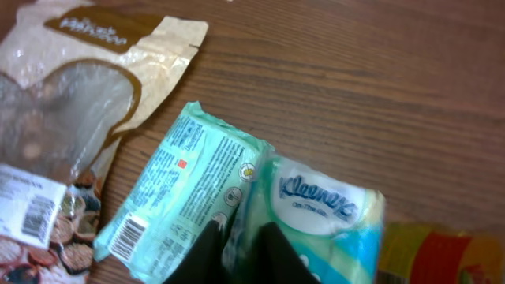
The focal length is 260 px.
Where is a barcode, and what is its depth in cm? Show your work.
Pixel: (41, 207)
Endpoints: (33, 237), (43, 196)
Apparent span = sqrt((43 - 33)**2 + (237 - 196)**2) = 42 px
Physical span ~ 2.4 cm
Depth = focal length * physical span / apparent span = 260 * 2.4 / 42 = 14.9 cm
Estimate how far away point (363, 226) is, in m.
0.09
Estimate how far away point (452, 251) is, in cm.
10.7
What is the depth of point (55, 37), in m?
0.19
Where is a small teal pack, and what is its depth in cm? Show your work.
Pixel: (325, 212)
Endpoints: (238, 211), (376, 261)
Apparent span = sqrt((376 - 238)**2 + (261 - 211)**2) = 147 px
Physical span ~ 5.0 cm
Depth = focal length * physical span / apparent span = 260 * 5.0 / 147 = 8.8 cm
